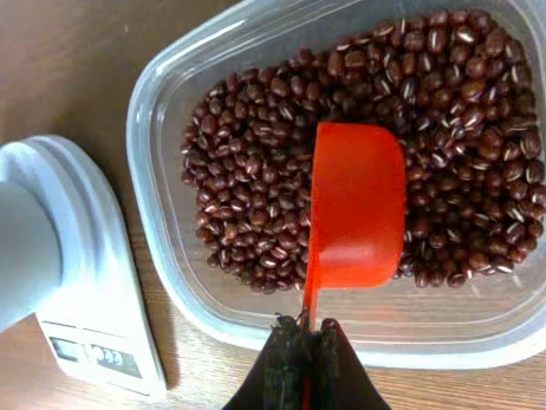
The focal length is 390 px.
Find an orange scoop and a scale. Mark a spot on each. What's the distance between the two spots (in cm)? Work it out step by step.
Orange scoop: pixel (358, 162), depth ~ 11.4 cm
Scale: pixel (90, 316), depth ~ 30.7 cm
Difference across the image ~ 22.1 cm
Depth difference = 30.7 - 11.4 = 19.3 cm
Straight-line distance = sqrt(difference across the image**2 + depth difference**2) = sqrt(22.1**2 + 19.3**2) = 29.3 cm
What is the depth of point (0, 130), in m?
0.383
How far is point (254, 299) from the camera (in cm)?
16.3
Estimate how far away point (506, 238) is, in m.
0.122
